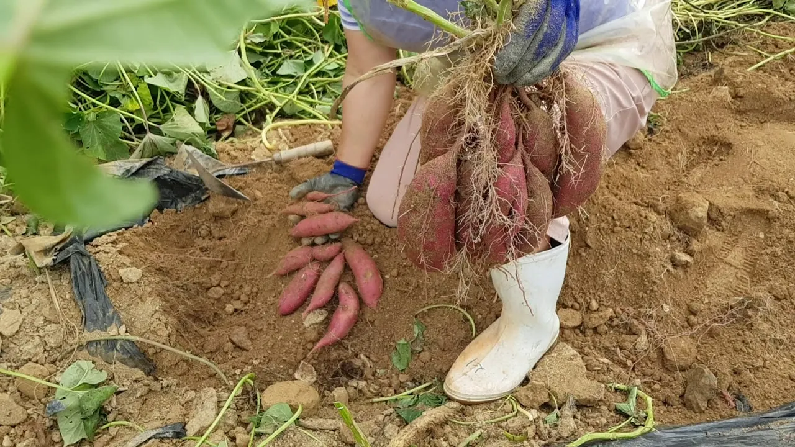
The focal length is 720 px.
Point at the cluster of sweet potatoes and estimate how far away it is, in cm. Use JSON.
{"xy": [512, 173], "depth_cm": 90.4}
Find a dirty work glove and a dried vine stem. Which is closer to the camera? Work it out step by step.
Dirty work glove: pixel (335, 185), depth ≈ 138.7 cm
Dried vine stem: pixel (406, 61), depth ≈ 84.4 cm
Compare the depths: 84.4 < 138.7
Answer: dried vine stem
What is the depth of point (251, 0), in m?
0.358
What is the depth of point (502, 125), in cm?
90.5
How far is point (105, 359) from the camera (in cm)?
113.5
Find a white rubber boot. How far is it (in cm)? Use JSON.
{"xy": [513, 328], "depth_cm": 113.3}
